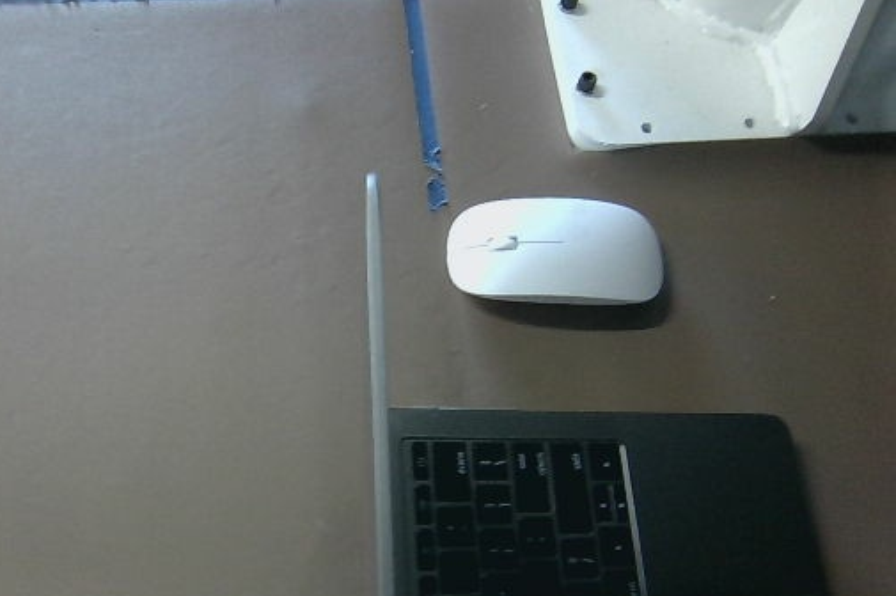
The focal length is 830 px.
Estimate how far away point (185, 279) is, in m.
0.444
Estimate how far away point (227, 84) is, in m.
0.486
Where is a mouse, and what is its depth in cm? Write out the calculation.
Pixel: (518, 250)
Edges: (447, 246), (660, 253)
Size in the image = sqrt((660 - 447)**2 + (253 - 246)**2) = 213 px
True size ~ 11.1 cm
Depth = focal length * true size / size in the image = 830 * 11.1 / 213 = 43.3 cm
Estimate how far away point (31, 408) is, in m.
0.419
